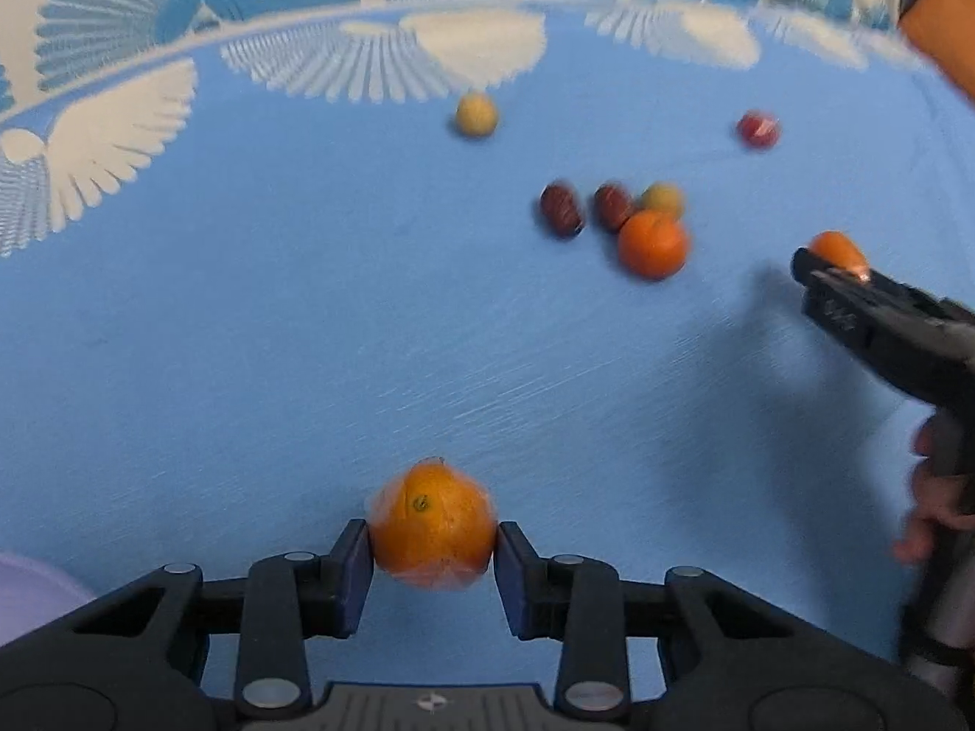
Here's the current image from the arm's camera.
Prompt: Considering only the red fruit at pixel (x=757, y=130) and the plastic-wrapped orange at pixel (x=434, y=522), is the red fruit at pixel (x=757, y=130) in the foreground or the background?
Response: the background

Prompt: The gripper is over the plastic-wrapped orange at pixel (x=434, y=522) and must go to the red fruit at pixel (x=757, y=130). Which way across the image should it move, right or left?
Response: right

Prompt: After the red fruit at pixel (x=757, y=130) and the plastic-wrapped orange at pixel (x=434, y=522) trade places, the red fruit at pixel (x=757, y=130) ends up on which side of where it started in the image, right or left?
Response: left

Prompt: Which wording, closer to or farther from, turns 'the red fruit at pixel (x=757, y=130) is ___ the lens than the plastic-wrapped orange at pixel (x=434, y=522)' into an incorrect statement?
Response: closer to

